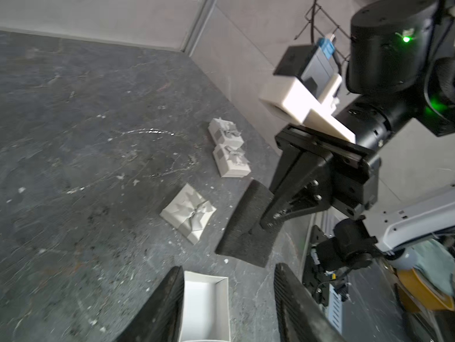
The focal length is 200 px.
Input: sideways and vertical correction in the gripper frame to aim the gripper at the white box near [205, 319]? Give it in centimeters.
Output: 3.4 to the left, 21.7 down
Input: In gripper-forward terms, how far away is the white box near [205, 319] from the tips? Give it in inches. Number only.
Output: 3.6
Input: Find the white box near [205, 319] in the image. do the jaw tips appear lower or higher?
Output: higher
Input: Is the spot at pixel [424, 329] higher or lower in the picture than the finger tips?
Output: lower
